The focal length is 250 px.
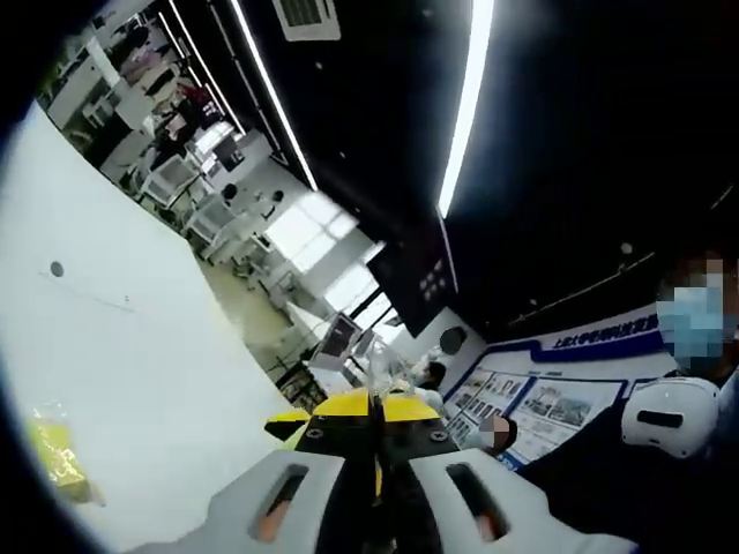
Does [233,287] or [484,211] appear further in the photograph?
[233,287]

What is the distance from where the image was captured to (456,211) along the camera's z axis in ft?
9.493

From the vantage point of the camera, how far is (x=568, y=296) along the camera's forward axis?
2.253m

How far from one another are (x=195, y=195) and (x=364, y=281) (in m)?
3.633

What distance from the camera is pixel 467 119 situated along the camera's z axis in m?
1.351

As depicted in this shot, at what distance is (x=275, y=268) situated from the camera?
4762 millimetres

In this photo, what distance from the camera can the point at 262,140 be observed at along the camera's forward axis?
5353 mm

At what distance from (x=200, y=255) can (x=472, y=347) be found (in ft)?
16.572

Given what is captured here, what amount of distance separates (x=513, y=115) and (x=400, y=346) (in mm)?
4077

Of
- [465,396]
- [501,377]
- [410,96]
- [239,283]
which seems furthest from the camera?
[239,283]

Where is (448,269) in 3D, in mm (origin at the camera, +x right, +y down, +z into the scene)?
(336, -37, 1065)

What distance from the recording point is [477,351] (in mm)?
4394

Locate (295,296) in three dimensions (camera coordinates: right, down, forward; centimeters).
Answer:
(-160.7, 37.3, 482.9)

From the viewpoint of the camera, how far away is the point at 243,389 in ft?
1.767

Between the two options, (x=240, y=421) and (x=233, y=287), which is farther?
(x=233, y=287)

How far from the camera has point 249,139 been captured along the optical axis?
5119 millimetres

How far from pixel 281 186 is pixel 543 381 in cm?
648.5
